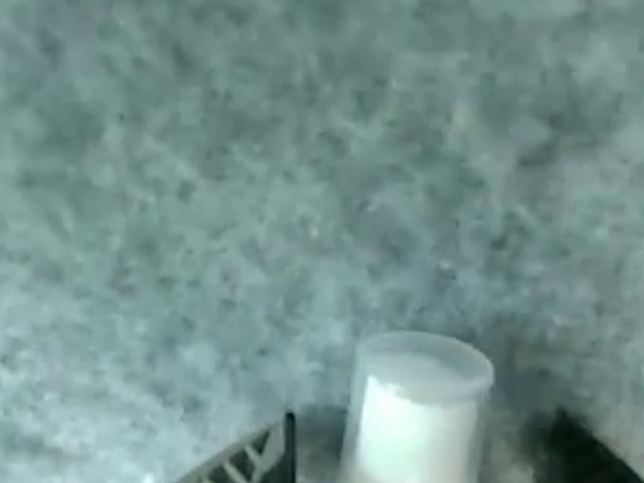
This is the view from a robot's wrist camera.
Find the real distance, not the image one, between the surface at (154, 321) and the surface at (627, 321).
a) 3.2 centimetres
b) 6.5 centimetres
Answer: b
What's the camera depth reading for the surface at (105, 402)?
a) 12.5 centimetres
b) 3.2 centimetres
c) 6.3 centimetres
d) 1.6 centimetres
Answer: a
depth of the surface at (38, 152)
a) 11.1 centimetres
b) 16.9 centimetres
Answer: a
In three-dimensional space, how far apart are the surface at (582, 341) and the surface at (277, 182)?
a) 3.0 centimetres
b) 1.9 centimetres
c) 4.8 centimetres
Answer: c
Depth of the surface at (277, 182) from the viewer?
a) 16.2 centimetres
b) 7.6 centimetres
c) 11.1 centimetres
d) 23.7 centimetres
Answer: c
For the log: distance between the surface at (146, 447) and the surface at (105, 402)?
Answer: 0.9 centimetres
Depth to the surface at (627, 321), please.
a) 7.6 centimetres
b) 5.0 centimetres
c) 11.6 centimetres
Answer: c
Taking 9 centimetres as the threshold, is the surface at (582, 341) beyond it from the camera?
a) No
b) Yes
Answer: b
